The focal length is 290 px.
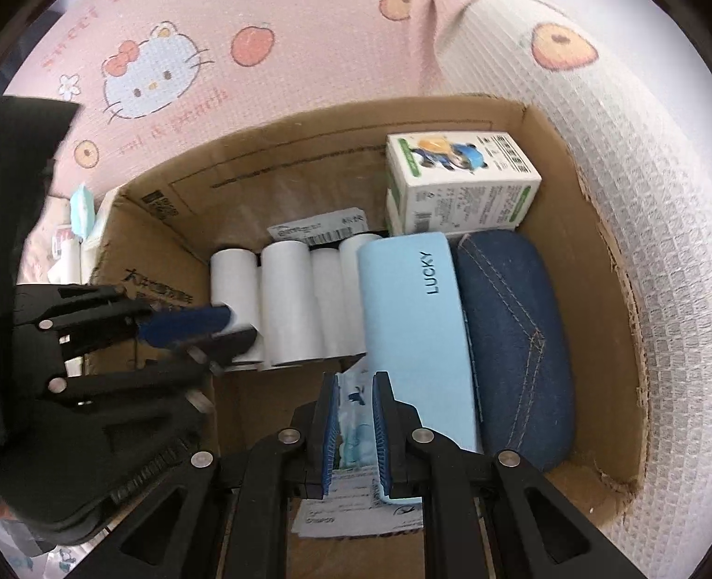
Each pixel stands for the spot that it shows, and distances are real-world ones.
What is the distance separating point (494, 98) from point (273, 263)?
20.5 cm

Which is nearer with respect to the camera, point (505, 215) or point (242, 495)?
point (242, 495)

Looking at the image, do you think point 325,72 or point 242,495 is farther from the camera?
point 325,72

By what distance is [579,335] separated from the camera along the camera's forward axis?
0.411 feet

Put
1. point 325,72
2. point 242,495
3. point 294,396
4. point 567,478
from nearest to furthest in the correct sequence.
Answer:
point 242,495 < point 567,478 < point 294,396 < point 325,72

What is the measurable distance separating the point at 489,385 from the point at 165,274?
0.24m

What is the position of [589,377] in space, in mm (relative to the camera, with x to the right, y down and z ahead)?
(132, 47, 115)

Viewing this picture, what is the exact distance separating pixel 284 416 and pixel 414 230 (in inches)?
8.25

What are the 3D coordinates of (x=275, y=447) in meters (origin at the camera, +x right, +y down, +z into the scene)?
(-0.022, 0.044, 0.068)

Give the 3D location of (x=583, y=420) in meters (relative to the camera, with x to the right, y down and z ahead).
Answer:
(0.135, 0.074, 0.114)

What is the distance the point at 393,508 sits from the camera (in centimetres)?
13.2

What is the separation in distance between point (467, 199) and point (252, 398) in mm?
259

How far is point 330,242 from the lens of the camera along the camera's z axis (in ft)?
0.83

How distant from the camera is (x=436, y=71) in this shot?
25.8cm

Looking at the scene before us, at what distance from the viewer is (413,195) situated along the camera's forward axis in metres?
0.14

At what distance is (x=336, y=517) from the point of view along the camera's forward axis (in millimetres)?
131

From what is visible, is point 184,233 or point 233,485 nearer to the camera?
point 233,485

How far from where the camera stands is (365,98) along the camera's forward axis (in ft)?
1.18

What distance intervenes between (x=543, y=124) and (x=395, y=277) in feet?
0.46

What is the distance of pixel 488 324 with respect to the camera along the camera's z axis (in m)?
0.15

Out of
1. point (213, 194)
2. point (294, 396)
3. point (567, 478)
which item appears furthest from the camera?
point (294, 396)

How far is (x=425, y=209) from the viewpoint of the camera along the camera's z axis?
154mm

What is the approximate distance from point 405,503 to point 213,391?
187 mm
